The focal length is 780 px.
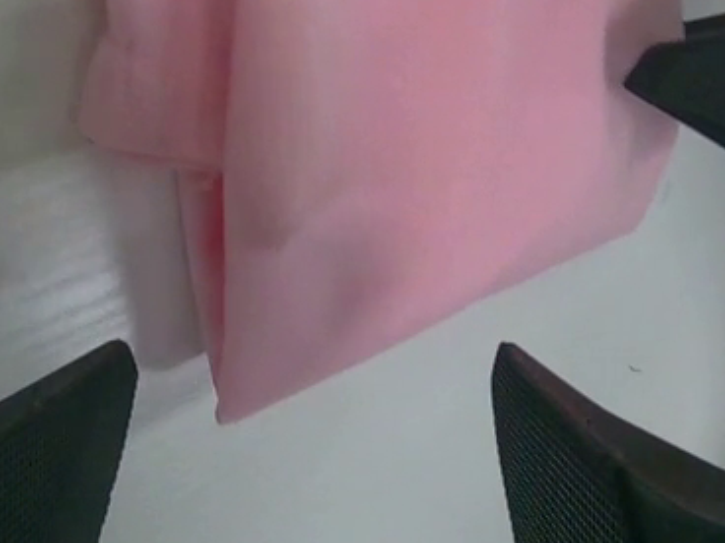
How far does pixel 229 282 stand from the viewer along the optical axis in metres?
0.172

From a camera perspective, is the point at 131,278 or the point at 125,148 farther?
the point at 131,278

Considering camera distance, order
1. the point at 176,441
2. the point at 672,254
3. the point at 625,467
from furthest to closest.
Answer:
1. the point at 672,254
2. the point at 176,441
3. the point at 625,467

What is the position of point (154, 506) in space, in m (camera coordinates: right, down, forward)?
(-0.056, 0.063, 0.205)

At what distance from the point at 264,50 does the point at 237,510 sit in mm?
140

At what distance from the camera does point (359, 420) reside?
25.7 centimetres

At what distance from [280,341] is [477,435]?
0.511 ft

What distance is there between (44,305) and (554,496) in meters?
0.115

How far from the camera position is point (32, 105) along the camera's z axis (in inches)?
5.99

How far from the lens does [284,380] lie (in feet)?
0.626

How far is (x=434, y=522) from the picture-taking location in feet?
1.020

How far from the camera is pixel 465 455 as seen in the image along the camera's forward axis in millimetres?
312

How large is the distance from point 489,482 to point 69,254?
22.5 cm

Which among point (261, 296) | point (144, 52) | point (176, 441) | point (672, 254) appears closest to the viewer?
point (144, 52)

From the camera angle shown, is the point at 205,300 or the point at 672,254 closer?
the point at 205,300

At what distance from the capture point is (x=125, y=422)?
144 mm

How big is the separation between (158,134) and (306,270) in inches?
1.74

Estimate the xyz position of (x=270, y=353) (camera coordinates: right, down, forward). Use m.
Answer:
(-0.022, 0.019, 0.184)

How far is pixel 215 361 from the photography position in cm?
18.7

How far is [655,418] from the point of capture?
0.451 meters

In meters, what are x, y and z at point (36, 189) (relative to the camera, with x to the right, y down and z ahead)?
(-0.068, -0.017, 0.158)

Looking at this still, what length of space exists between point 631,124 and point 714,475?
184mm
